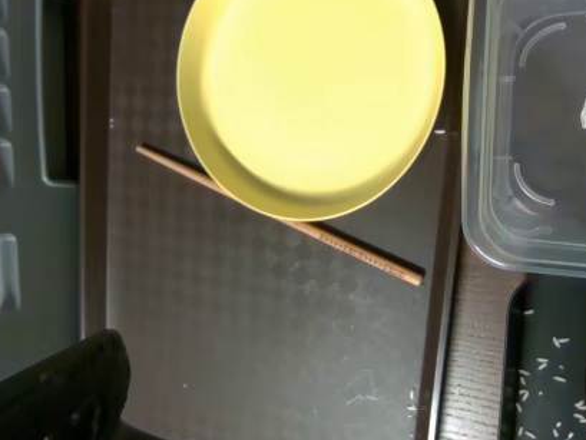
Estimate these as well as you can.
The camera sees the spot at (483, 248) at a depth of 0.192 m.
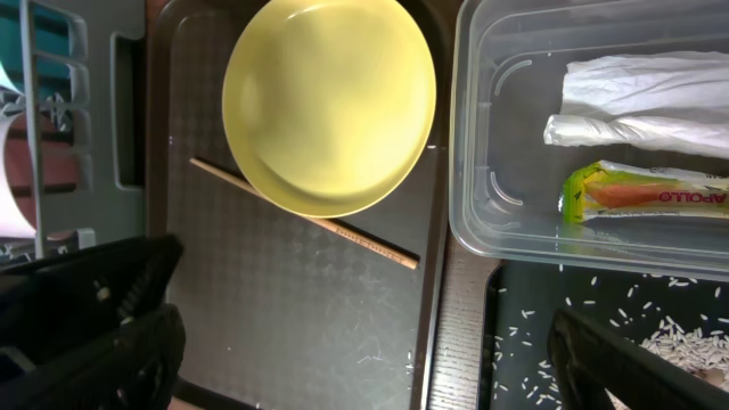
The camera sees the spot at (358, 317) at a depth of 0.321 m.
